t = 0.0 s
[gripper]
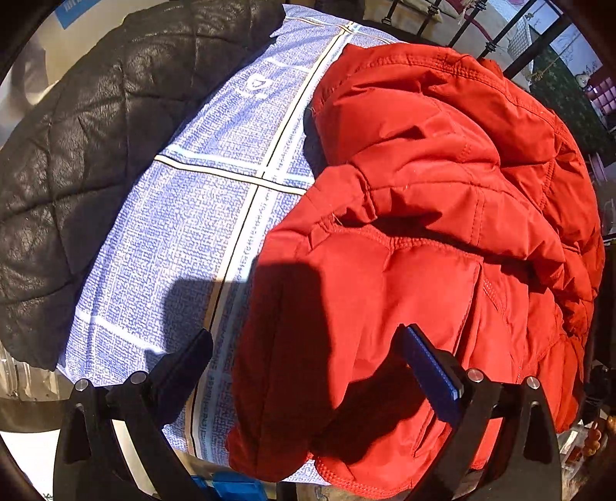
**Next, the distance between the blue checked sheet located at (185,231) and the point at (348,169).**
Measured in 3D, the distance from the blue checked sheet located at (185,231) to the point at (348,169) is 5.1 in.

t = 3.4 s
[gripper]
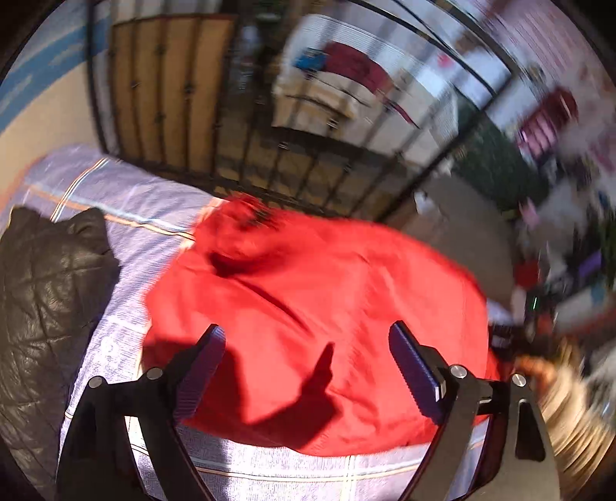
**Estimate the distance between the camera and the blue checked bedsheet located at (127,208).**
From the look of it, the blue checked bedsheet located at (127,208) is 12.0 in from the camera.

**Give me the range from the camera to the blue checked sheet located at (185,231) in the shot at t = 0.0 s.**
Looking through the camera, the blue checked sheet located at (185,231) in the shot at t = 0.0 s is about 6.6 in away.

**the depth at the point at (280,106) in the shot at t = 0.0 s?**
From where the picture was taken, the point at (280,106) in the shot at t = 0.0 s is about 8.1 in away.

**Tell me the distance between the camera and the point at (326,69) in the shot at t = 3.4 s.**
In camera coordinates, the point at (326,69) in the shot at t = 3.4 s has a depth of 42.5 in.

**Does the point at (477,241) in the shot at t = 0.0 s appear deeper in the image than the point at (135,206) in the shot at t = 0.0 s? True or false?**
false

